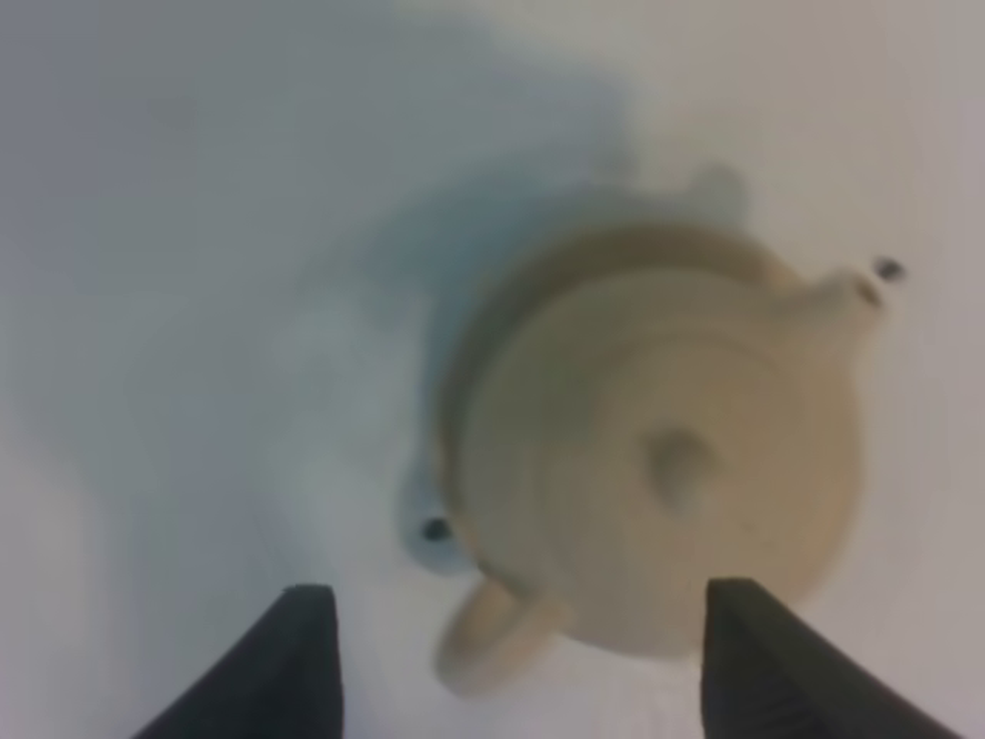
Operator: If the squat beige-tan clay teapot got shoved toward the handle, would it move to the right from the camera's view?
Robot: No.
Operator: Sliding the squat beige-tan clay teapot straight sideways in the image until it meets the handle, which direction would it travel: right or left?
Robot: Left.
